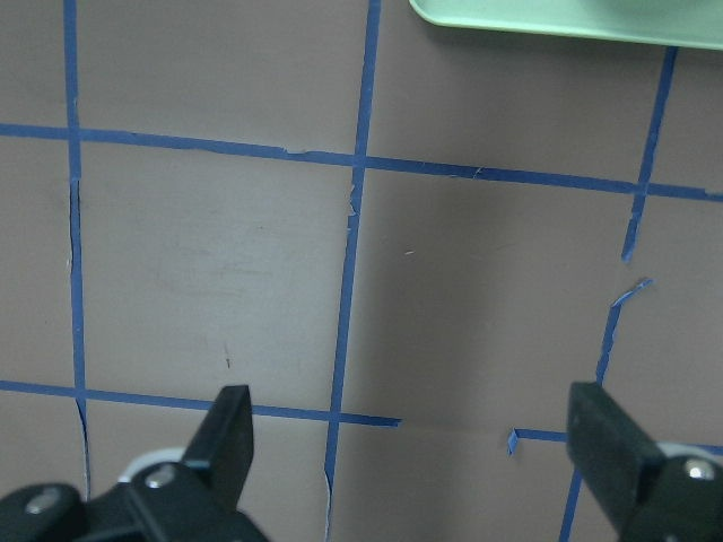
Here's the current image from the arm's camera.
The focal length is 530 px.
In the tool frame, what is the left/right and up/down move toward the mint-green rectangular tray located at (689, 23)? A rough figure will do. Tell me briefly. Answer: Roughly 0.23 metres to the right and 0.17 metres up.
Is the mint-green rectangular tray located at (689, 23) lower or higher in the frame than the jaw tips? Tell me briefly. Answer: The mint-green rectangular tray located at (689, 23) is higher in the frame.
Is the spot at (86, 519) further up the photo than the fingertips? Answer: No.
